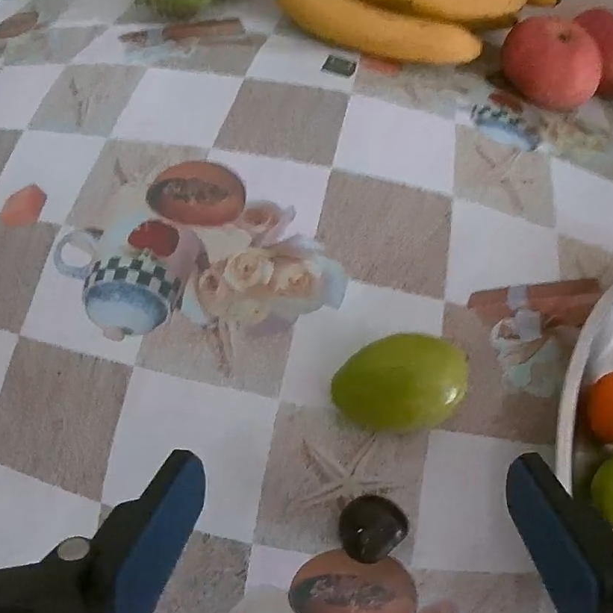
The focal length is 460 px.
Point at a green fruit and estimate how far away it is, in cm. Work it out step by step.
Position in the image: (400, 381)
Edges: (331, 382), (467, 382)
Size in pixels = 467 − 331 = 136 px
True size ≈ 5.2 cm
Depth = focal length × true size / size in pixels = 460 × 5.2 / 136 = 17.6 cm
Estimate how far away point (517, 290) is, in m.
0.221
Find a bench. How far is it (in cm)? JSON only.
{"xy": [404, 134], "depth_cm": 24.3}
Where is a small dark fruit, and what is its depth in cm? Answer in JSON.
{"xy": [372, 527], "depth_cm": 15.7}
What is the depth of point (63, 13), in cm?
25.7
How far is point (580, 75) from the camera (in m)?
0.241
